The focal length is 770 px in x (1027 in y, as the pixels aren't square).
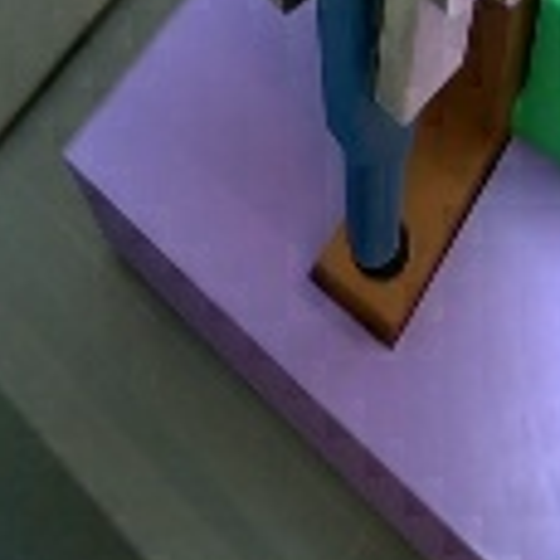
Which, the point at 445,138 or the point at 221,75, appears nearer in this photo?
the point at 445,138

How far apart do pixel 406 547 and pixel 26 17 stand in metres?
0.245

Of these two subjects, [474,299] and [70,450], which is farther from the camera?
[70,450]

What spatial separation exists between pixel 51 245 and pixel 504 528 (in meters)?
0.211

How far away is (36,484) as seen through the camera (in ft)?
0.892

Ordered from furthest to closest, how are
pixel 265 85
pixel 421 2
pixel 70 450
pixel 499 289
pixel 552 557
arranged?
pixel 70 450
pixel 265 85
pixel 499 289
pixel 552 557
pixel 421 2

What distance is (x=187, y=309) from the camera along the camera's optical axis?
0.962 feet

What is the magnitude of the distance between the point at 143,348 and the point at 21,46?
0.425 ft

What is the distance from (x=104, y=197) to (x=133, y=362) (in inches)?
2.27

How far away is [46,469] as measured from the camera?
11.27 inches

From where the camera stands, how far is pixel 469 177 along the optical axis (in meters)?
0.245

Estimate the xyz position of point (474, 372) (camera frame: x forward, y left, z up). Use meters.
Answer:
(0.235, -0.060, -0.021)

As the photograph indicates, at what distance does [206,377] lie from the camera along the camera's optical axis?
0.304 metres

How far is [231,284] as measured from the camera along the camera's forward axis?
256 mm

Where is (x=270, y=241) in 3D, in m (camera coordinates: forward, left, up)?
(0.260, 0.003, 0.010)

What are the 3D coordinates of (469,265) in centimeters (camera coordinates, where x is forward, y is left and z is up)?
(24.6, -6.2, 0.4)

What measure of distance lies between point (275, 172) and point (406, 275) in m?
0.058

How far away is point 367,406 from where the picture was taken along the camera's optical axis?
23.5 centimetres

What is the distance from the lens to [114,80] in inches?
14.33

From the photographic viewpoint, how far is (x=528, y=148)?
25.8 cm

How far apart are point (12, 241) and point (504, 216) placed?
21.2 cm

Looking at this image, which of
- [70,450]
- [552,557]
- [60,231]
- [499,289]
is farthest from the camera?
[60,231]

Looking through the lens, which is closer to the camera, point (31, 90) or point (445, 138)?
point (445, 138)
